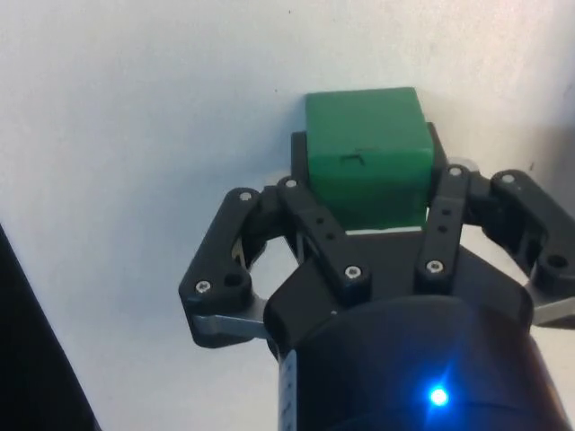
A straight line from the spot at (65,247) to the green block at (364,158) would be twenty-one centimetres long.
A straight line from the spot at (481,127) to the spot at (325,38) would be nine centimetres long.
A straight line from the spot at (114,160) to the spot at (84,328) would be sixteen centimetres long.
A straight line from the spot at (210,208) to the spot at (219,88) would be eight centimetres long.
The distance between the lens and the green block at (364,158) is twenty-one centimetres.
